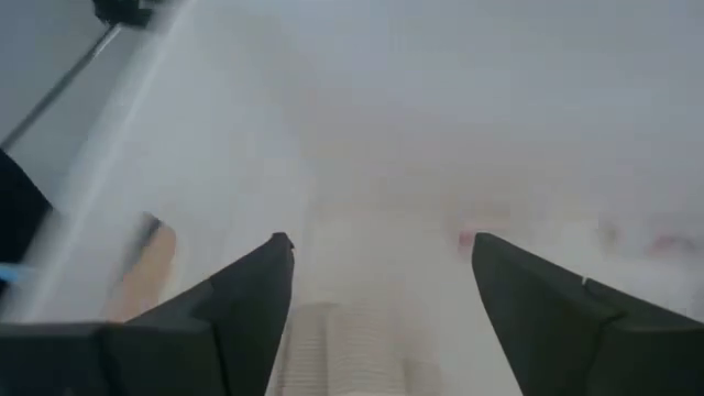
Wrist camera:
Prompt: Work out how far the point at <590, 267> is from the camera's viewpoint.
Response: 27.4 centimeters

Prompt: Say how far the point at <636, 231> is from the point at <514, 222>.
Response: 9.3 centimeters

Prompt: camera to the point at <510, 343> distance pls
Response: 8.7 centimeters

Prompt: How far into the scene is the point at <514, 222>, counting from the camera?
Response: 29.9 centimeters

Prompt: depth of the point at <636, 231>
Response: 28.2 centimeters

